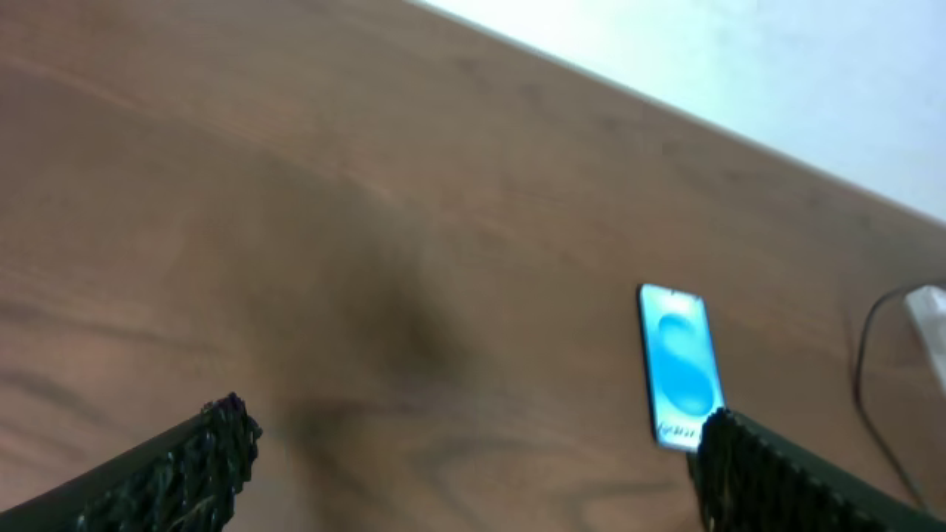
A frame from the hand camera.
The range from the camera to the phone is 0.434 m.
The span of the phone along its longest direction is 0.158 m.
